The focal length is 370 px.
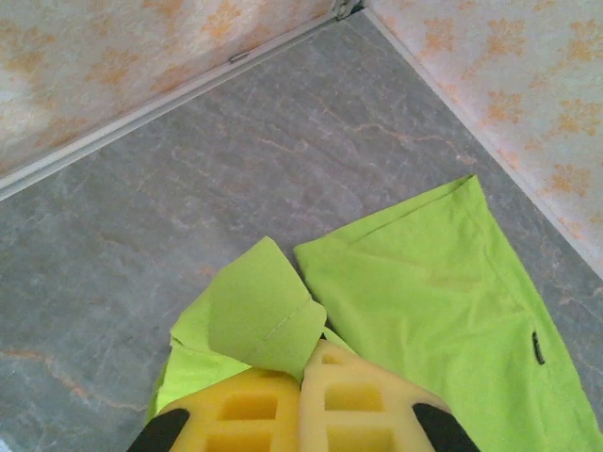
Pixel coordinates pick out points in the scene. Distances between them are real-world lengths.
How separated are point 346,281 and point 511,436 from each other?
10.24 inches

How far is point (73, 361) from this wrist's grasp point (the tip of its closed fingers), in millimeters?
310

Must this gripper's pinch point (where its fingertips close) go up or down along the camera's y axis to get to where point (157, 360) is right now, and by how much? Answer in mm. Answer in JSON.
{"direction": "down", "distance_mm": 88}

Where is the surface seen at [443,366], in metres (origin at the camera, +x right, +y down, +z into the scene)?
(0.167, 0.160, 0.421)

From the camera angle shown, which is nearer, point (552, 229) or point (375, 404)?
point (375, 404)

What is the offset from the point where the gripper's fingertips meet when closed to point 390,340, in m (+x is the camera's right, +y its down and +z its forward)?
(0.103, 0.092, 0.319)

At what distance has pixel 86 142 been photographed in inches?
15.00

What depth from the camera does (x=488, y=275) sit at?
1.571 ft

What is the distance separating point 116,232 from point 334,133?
28.1 cm

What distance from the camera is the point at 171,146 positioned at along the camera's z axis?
0.406m

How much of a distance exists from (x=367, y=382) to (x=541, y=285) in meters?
0.539

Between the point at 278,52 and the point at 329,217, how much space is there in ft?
0.777

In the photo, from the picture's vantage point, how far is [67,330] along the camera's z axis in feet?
1.067

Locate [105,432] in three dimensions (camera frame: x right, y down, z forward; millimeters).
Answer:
(-162, 175, 311)

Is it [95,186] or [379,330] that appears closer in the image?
[95,186]

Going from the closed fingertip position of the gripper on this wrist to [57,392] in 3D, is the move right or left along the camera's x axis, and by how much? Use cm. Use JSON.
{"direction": "left", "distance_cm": 20.3}

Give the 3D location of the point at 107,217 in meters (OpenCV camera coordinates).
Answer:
(-0.187, -0.010, 0.364)

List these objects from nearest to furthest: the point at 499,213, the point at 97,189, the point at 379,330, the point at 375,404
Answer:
the point at 375,404
the point at 97,189
the point at 379,330
the point at 499,213

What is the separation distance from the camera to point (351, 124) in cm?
48.9

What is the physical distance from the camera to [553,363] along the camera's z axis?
46.8 cm

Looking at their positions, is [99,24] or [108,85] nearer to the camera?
[99,24]

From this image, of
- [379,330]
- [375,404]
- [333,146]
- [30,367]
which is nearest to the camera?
[375,404]

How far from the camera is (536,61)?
474 millimetres

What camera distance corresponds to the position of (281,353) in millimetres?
81

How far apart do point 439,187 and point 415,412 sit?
0.480m

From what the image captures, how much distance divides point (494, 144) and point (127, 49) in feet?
1.679

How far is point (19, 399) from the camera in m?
0.301
